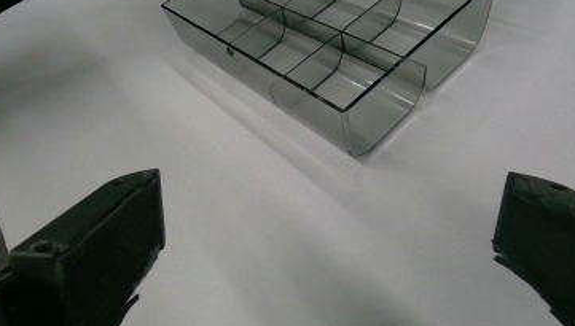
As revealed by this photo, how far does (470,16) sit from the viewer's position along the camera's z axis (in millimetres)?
180

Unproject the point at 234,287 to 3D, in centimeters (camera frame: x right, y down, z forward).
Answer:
(-2.5, 5.9, 16.5)

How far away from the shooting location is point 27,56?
358mm

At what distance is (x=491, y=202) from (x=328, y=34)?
14.0 cm

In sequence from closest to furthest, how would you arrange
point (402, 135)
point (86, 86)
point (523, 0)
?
point (402, 135)
point (523, 0)
point (86, 86)

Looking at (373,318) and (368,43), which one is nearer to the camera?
(373,318)

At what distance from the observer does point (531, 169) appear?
0.162 m

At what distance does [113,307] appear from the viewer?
0.215 ft

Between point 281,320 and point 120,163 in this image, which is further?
point 120,163

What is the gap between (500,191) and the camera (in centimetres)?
15.9

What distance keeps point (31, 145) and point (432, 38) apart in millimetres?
292

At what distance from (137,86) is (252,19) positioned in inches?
4.28

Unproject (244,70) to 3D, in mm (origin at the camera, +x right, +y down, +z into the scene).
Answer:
(-27, -58, 215)

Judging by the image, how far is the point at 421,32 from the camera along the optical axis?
231 mm

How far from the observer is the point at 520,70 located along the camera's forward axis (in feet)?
0.641

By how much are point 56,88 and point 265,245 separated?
26.0 centimetres

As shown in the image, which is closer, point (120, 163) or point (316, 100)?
point (316, 100)

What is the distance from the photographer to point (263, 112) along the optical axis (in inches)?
8.94

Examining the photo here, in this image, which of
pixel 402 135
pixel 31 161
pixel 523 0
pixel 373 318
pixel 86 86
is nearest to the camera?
pixel 373 318

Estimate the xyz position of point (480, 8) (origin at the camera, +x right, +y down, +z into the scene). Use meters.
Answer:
(0.105, -0.084, 0.183)

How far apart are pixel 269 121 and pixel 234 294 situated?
106 mm

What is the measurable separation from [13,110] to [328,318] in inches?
12.70

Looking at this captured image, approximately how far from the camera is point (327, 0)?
0.897ft
